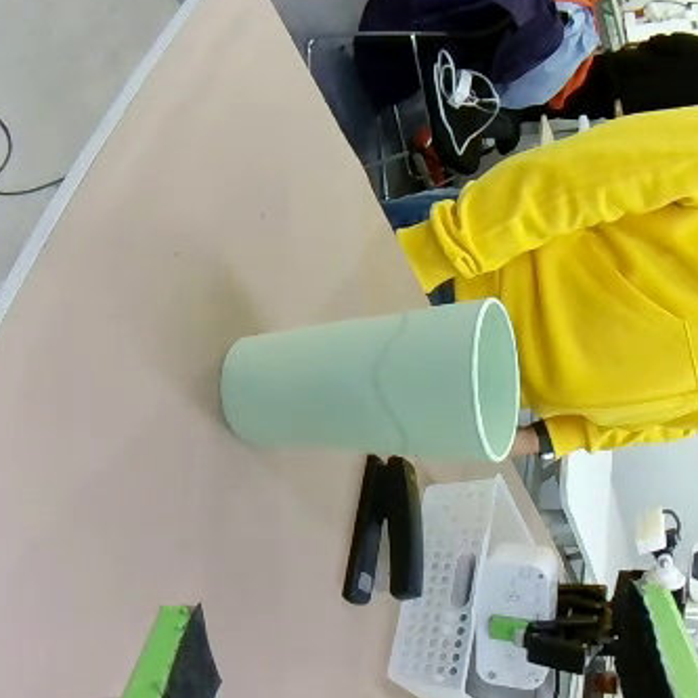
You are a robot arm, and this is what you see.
Query: How much is the width of the cup? Round it. Use a full sentence.
Result: The physical width of the cup comes out to 0.07 m.
Query: How big is the cup along its longest side? Round it. Use a full sentence.
Result: Along its longest axis, the cup measures 0.18 m.
Query: How much distance separates the camera from the cup? Round it. Use a full sentence.
Result: The depth at the cup is 0.38 m.
